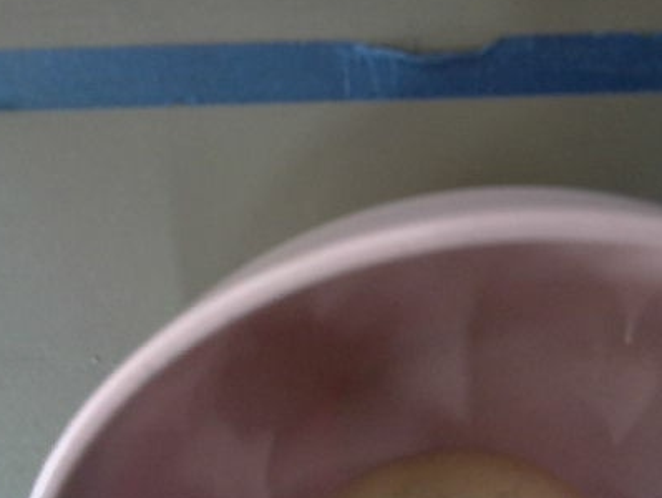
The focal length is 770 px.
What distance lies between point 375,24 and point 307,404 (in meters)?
0.069

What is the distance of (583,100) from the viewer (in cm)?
12.6

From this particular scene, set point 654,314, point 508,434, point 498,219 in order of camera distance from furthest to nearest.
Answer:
point 508,434 → point 654,314 → point 498,219

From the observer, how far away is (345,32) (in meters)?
0.125

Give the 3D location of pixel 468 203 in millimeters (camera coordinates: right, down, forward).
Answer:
(21, -7, 115)

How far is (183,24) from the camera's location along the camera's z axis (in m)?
0.126

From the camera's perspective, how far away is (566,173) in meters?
0.131

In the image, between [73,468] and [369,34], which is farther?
[369,34]

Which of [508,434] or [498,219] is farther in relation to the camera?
[508,434]

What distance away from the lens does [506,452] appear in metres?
0.150

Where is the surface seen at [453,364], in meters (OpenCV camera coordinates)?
(0.023, 0.022, 0.141)

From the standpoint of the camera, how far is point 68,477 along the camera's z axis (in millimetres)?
96

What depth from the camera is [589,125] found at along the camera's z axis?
5.02 inches

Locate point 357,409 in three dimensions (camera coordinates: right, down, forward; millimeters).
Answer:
(5, 31, 146)

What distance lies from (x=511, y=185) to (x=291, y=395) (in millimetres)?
55

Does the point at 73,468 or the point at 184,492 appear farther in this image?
the point at 184,492

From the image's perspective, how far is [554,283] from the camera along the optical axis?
12.6 centimetres

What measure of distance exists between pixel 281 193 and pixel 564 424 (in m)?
0.070

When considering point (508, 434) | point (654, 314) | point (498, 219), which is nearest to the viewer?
point (498, 219)

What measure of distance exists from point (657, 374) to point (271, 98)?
82mm

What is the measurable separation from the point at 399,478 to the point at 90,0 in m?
0.095

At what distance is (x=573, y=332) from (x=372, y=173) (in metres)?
0.045

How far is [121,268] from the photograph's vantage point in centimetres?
14.4
